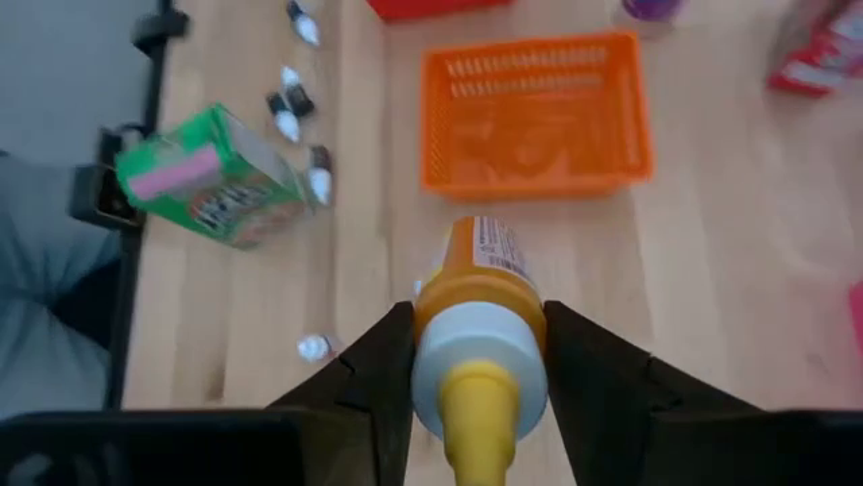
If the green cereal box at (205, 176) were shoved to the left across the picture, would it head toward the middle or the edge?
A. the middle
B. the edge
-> B.
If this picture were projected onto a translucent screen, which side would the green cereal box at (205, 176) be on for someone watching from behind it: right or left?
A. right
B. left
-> A.
